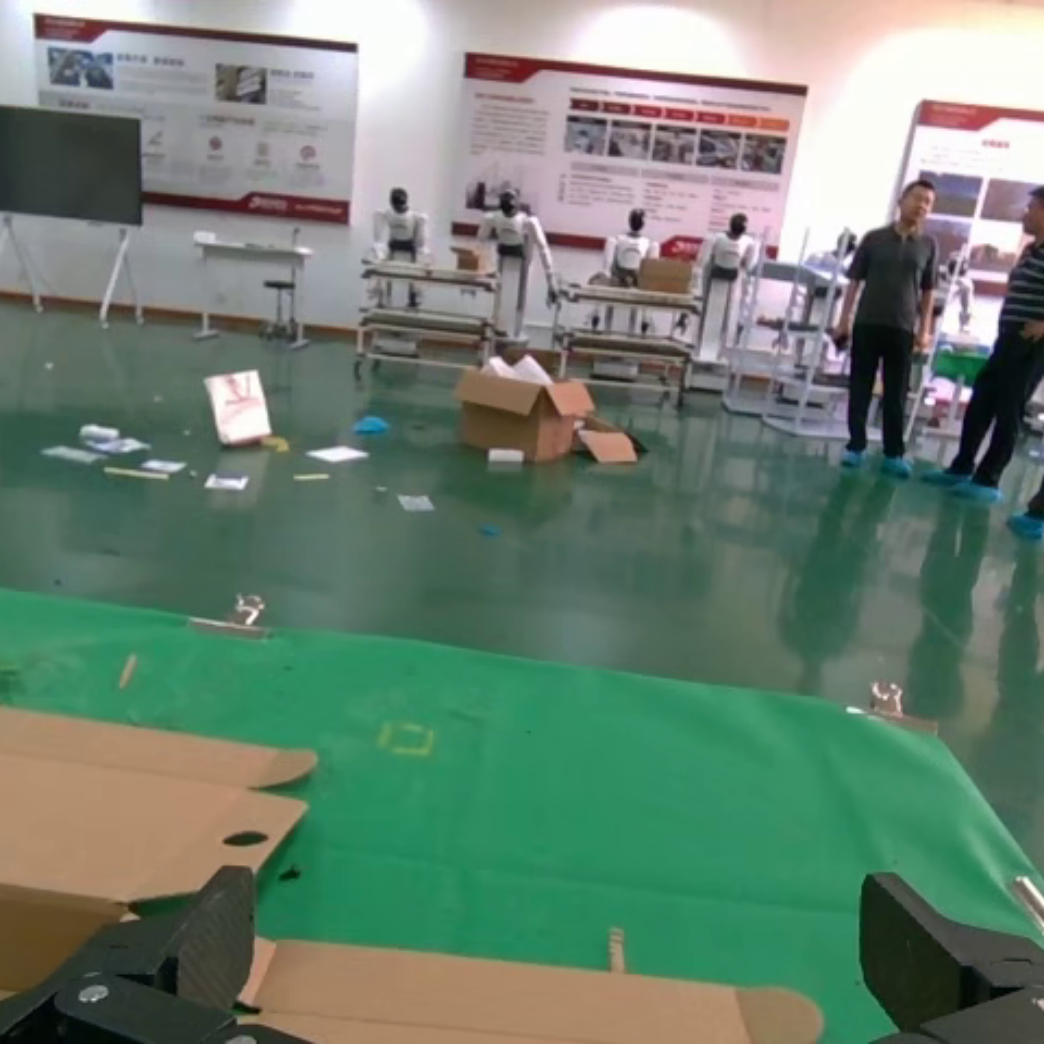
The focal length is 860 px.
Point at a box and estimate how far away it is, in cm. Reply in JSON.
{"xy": [505, 414], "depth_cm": 437.4}
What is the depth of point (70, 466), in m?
3.653
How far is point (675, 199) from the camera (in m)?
5.691
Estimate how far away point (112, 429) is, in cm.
417.8
